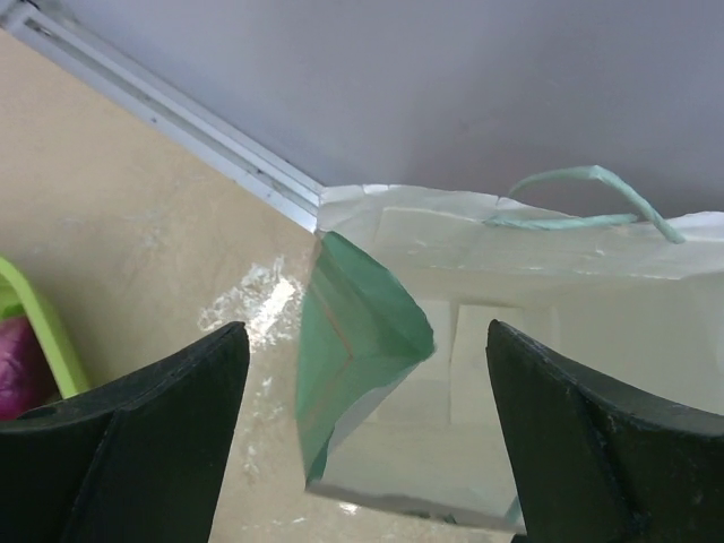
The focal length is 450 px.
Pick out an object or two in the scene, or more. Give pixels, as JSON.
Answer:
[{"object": "paper bag", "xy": [475, 294]}]

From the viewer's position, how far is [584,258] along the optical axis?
0.18 meters

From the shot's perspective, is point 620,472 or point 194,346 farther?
point 194,346

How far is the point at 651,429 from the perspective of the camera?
62 mm

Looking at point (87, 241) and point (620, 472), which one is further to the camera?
point (87, 241)

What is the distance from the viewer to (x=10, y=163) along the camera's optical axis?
14.62 inches

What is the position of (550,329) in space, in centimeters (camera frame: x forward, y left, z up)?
(40.4, -16.3, -4.7)

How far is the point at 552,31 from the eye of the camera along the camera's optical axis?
170 millimetres

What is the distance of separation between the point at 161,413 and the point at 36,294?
271 mm

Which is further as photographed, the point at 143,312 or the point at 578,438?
the point at 143,312

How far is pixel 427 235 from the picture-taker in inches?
6.50

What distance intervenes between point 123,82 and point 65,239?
162 mm

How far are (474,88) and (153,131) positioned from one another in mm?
305

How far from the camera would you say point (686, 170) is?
19.5cm

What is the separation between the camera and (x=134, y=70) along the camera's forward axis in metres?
0.43

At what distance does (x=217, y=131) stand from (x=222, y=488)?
320 millimetres

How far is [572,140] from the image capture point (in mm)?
215

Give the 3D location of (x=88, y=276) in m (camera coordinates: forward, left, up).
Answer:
(0.368, 0.236, 0.002)
